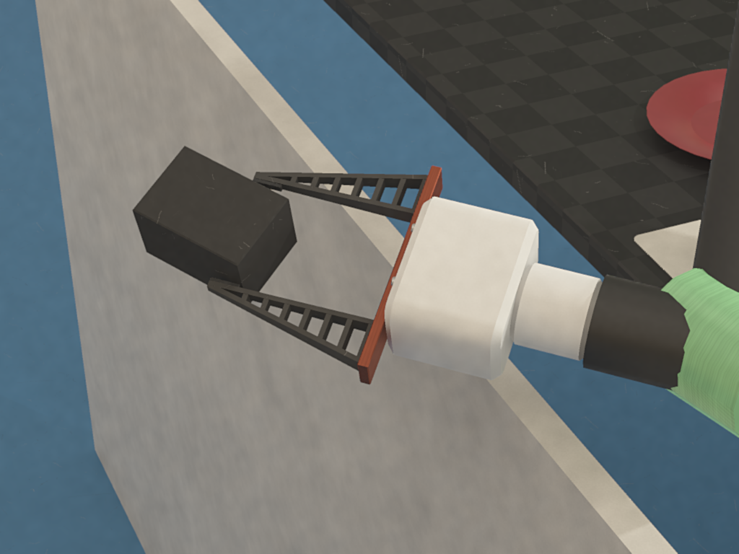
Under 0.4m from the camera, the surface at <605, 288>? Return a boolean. False
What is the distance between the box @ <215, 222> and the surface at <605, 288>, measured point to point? 0.21m.
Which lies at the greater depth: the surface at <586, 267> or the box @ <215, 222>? The surface at <586, 267>.
